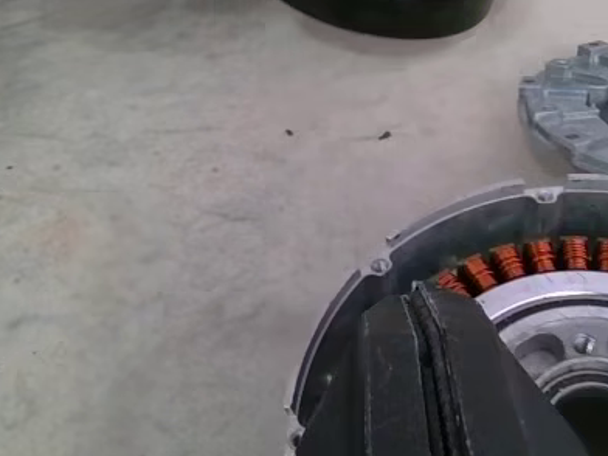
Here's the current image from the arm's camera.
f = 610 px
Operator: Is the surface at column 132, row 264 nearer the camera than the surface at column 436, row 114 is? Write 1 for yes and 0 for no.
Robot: 1
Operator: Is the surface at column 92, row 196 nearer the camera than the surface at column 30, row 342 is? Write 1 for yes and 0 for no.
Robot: 0
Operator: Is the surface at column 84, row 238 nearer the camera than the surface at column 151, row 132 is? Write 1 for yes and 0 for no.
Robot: 1
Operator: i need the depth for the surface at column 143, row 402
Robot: 12.5 cm
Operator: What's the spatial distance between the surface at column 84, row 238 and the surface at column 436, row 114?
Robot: 10.2 cm
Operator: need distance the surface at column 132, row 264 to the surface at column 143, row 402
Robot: 3.7 cm
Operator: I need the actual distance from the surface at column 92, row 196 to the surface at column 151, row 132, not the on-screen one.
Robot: 2.7 cm
